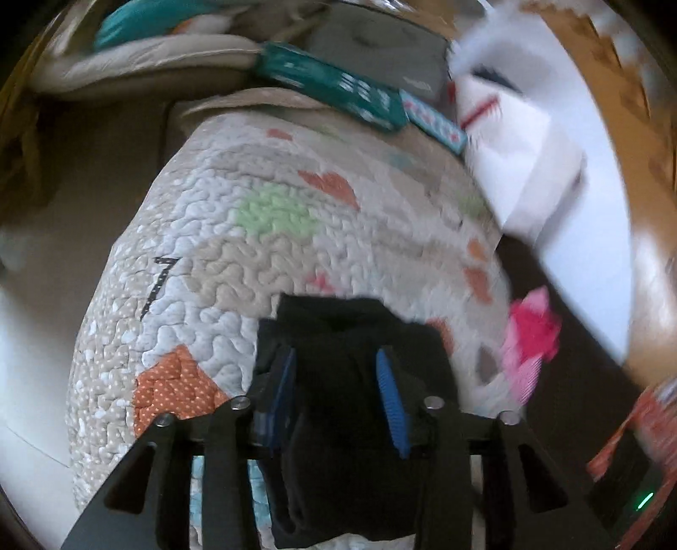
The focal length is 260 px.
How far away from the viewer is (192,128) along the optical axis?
0.354 metres

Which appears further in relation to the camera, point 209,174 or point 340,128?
point 340,128

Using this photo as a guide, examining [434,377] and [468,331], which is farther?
[468,331]

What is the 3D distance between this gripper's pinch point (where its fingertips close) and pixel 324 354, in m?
0.031

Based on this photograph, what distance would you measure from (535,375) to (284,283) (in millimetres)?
462

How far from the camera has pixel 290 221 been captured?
28.0cm

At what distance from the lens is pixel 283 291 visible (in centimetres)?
23.3

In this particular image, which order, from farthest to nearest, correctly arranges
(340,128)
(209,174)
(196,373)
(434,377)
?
1. (340,128)
2. (209,174)
3. (434,377)
4. (196,373)

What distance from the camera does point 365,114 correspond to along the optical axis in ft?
1.416

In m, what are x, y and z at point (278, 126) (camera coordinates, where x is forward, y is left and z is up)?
(0.369, 0.098, 0.265)

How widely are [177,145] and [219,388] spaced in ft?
2.014

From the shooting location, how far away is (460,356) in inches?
13.28

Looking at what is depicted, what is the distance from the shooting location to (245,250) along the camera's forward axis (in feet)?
0.761

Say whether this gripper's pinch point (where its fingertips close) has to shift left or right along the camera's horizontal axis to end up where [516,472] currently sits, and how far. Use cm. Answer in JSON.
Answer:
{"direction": "right", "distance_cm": 4.7}

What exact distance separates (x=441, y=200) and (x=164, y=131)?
67.4cm

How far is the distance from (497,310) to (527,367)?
0.423ft

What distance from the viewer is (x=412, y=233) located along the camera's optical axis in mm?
387

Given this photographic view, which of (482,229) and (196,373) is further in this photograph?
(482,229)

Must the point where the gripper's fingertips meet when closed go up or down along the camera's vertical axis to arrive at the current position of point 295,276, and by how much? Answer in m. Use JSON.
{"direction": "up", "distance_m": 0.042}

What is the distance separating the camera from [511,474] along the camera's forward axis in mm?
42

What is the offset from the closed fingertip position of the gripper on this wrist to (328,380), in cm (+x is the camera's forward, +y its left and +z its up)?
(2.0, 0.5, -2.3)

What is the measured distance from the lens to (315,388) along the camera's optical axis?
146mm

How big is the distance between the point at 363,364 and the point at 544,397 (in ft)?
1.370

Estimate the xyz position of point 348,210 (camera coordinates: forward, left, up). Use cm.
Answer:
(34.0, -1.5, 10.0)

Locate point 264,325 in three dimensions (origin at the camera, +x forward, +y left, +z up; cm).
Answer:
(20.1, 5.8, -3.3)

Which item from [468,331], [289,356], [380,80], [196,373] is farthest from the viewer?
[380,80]

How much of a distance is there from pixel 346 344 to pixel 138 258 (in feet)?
0.662
